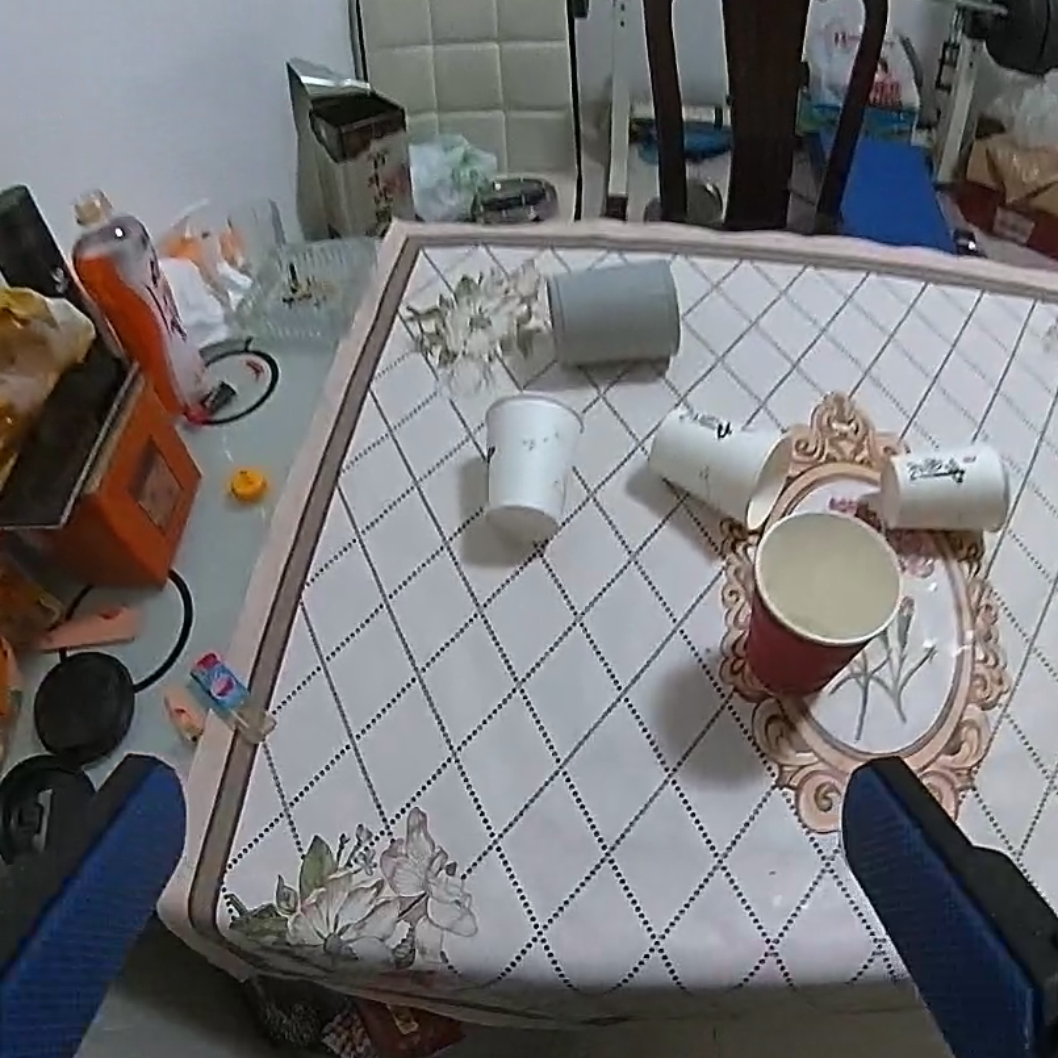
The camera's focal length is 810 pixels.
The grey cup @ (614,312) vs the table @ (529,818), which is nearer the lens?
A. the table
B. the grey cup
-> A
What is the distance between the camera and the red paper cup @ (812,609)?
A. 29.5 centimetres
B. 90.0 centimetres
C. 42.8 centimetres
D. 62.0 centimetres
-> C
Let me check the distance from the grey cup @ (614,312) to the table @ (529,818).
A. 39.3 centimetres
B. 92.2 centimetres
C. 60.2 centimetres
-> A
How wide must the gripper open to fit around the grey cup @ (614,312)?
A. 5.5 centimetres
B. 10.2 centimetres
-> B
I want to know how far the orange box @ (129,496) is from the camera.
A. 24.7 centimetres
B. 53.9 centimetres
C. 11.3 centimetres
D. 5.2 centimetres
-> B
